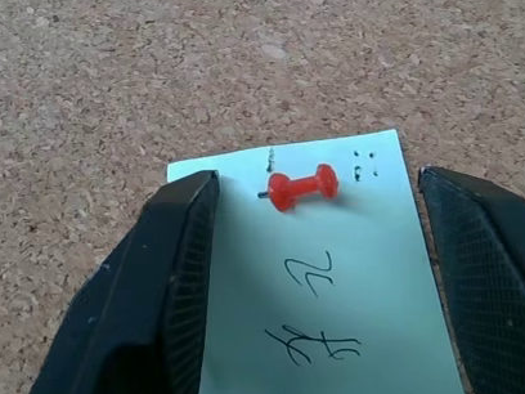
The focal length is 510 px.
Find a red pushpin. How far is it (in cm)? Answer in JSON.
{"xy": [301, 188], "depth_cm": 10.6}
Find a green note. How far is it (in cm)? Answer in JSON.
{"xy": [321, 335], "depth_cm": 9.2}
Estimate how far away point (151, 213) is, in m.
0.085
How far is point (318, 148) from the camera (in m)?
0.112
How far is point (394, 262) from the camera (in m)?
0.098
